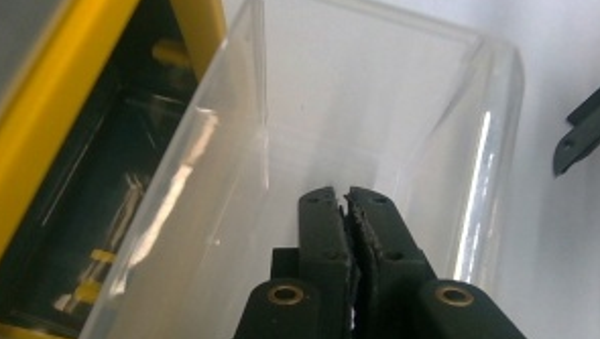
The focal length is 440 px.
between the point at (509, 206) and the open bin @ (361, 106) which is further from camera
The point at (509, 206) is the more distant one.
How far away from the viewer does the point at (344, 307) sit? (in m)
The point at (344, 307) sits about 0.079 meters away.
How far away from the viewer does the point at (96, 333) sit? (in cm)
Its depth is about 9.0 centimeters.
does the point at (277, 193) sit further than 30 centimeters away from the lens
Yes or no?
No
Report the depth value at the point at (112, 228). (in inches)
7.3 inches.
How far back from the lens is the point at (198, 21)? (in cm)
Looks like 15.6 centimeters.
